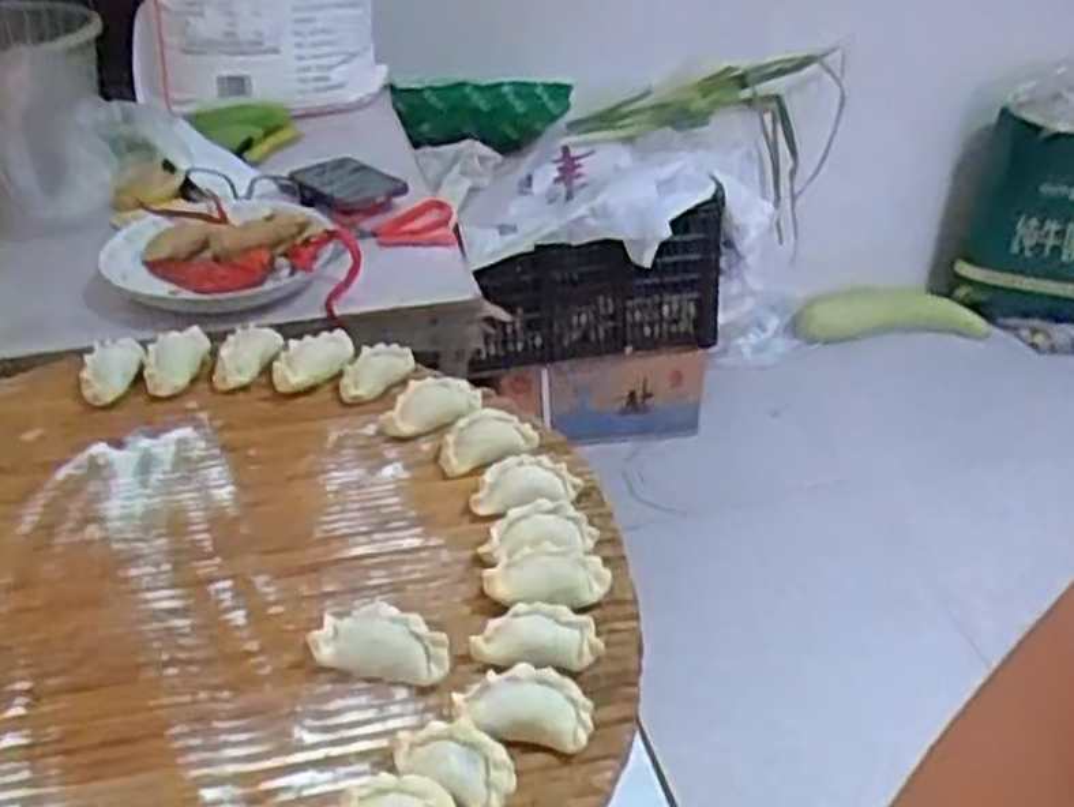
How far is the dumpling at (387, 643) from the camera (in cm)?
48.7
